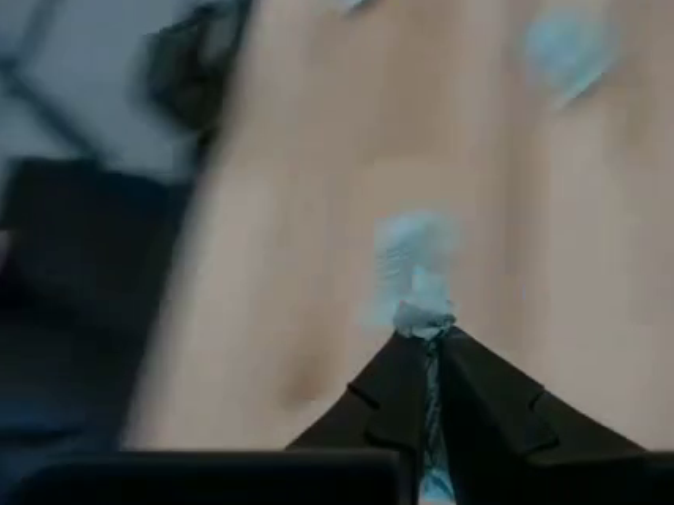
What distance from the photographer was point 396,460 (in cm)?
3.5

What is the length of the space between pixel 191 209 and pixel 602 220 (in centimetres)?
21.9

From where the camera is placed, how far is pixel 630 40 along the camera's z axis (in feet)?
0.791

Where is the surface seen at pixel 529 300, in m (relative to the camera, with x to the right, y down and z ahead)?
(0.084, 0.021, 0.215)

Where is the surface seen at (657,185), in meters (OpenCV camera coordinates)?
(0.140, -0.029, 0.212)

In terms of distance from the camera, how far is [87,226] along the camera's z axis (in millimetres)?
559

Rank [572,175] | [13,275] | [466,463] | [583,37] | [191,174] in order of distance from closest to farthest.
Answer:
1. [466,463]
2. [572,175]
3. [583,37]
4. [191,174]
5. [13,275]

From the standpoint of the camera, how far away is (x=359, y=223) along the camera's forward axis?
0.260m

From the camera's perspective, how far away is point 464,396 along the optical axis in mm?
78

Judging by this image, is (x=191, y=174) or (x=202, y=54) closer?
(x=202, y=54)

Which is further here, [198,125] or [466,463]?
[198,125]

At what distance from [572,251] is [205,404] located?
7.37 inches

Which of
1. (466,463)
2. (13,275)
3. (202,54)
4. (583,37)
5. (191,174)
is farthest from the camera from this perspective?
(13,275)

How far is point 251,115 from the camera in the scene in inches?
12.35

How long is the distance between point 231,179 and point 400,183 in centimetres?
10.3

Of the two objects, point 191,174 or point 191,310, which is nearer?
point 191,310

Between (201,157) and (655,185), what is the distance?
246mm

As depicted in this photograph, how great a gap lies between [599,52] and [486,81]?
55mm

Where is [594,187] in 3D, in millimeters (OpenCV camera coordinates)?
(116, -30, 222)

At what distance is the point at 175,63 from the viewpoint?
0.280 meters

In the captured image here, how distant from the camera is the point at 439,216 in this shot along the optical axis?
9.60 inches

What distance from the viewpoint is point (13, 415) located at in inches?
19.39

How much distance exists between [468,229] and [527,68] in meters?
0.093
